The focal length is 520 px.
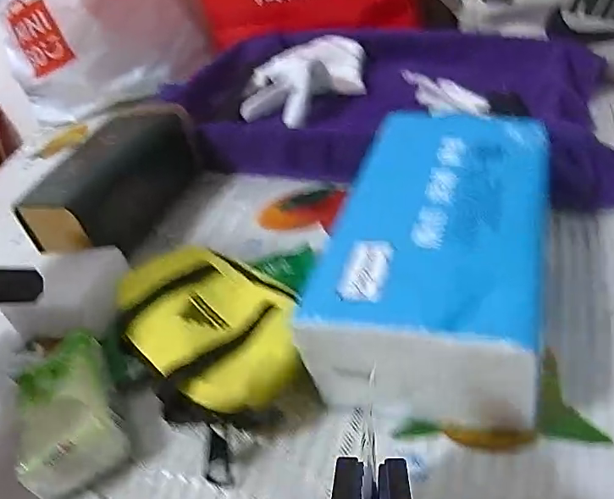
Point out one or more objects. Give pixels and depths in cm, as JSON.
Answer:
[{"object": "blue tissue pack", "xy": [434, 263], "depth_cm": 18.3}]

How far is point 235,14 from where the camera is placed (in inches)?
21.20

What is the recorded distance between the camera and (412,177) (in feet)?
0.743

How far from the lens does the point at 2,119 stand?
2.862ft

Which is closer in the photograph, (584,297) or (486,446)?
(486,446)

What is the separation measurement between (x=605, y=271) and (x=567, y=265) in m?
0.020

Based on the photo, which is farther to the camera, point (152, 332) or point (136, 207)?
point (136, 207)

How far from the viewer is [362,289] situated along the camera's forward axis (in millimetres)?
183

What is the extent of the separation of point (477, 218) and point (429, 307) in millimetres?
48

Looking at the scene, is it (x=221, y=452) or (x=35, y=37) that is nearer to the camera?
(x=221, y=452)

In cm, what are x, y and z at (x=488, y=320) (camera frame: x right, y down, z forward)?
(5.9, 2.2, 16.1)

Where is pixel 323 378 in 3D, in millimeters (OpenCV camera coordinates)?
(6, 50, 200)

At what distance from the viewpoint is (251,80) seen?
1.680ft

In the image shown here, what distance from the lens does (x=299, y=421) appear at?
21.1 cm

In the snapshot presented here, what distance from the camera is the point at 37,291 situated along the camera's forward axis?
25.1 cm

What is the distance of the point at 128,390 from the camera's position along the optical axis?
24.9 cm

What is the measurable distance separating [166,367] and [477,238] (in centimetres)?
13.6

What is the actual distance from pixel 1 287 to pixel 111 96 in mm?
393
